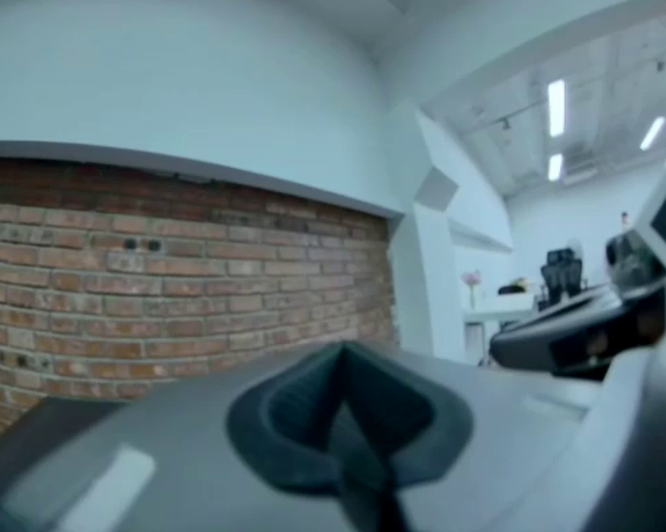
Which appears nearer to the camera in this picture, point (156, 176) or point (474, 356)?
point (156, 176)

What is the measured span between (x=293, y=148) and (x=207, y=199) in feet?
1.121

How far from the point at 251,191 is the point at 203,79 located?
438 mm

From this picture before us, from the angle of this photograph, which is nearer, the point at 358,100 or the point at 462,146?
the point at 358,100

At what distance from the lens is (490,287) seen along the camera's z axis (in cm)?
236.8

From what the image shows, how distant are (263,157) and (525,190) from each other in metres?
5.827

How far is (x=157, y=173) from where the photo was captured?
482mm

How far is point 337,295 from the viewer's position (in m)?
0.848

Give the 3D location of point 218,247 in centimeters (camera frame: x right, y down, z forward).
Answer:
(-36.3, -5.4, 59.7)

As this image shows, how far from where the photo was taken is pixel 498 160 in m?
2.879

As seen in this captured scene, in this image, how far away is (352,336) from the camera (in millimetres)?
865

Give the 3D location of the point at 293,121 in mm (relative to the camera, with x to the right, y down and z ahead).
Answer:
(-158, -550, 657)

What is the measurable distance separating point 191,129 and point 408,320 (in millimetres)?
1187

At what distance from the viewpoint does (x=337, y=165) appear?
0.767 m

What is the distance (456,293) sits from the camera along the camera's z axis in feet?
3.713

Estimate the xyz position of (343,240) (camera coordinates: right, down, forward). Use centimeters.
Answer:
(4.6, -11.6, 90.8)

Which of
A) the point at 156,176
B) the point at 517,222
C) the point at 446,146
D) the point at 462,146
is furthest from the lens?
the point at 517,222

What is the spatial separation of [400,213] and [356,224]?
9.75 inches

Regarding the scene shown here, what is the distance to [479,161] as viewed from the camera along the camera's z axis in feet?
9.776

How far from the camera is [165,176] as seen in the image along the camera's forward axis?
0.500m

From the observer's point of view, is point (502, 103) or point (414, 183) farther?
point (502, 103)

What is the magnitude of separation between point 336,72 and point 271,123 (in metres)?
0.731

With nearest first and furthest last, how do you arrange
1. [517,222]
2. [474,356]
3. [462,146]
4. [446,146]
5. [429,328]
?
[429,328] < [446,146] < [474,356] < [462,146] < [517,222]
